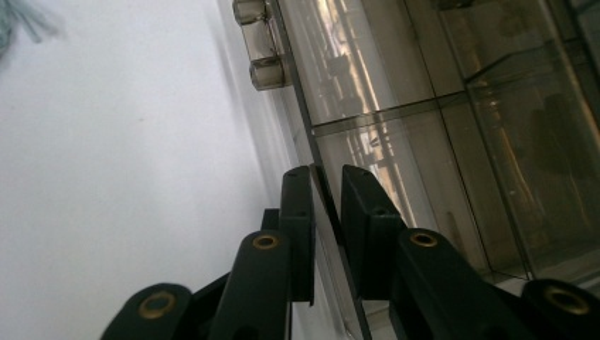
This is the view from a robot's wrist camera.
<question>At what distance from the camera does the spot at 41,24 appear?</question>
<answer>11.7 cm</answer>
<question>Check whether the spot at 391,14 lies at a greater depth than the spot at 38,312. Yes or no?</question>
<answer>yes</answer>
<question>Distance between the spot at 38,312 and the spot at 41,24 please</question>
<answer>10.6 cm</answer>
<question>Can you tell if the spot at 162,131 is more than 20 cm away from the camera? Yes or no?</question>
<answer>no</answer>
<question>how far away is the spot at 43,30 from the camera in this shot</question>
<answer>11.7 cm</answer>
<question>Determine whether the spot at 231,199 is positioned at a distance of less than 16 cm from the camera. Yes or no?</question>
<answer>yes</answer>
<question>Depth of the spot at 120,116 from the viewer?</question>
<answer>11.7 cm</answer>
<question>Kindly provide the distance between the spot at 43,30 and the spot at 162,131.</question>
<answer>5.9 cm</answer>
